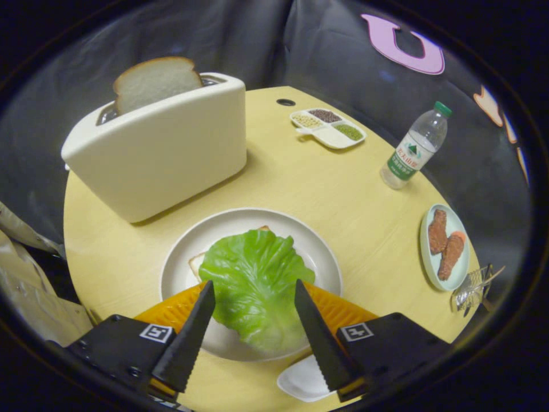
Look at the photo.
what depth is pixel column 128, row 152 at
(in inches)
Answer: 5.1 in.
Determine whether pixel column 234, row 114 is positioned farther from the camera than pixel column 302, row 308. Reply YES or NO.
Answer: YES.
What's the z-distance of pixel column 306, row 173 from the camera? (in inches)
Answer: 12.2 in.
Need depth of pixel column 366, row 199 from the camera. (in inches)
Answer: 11.6 in.
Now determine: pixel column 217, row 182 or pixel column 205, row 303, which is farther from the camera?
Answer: Pixel column 217, row 182.
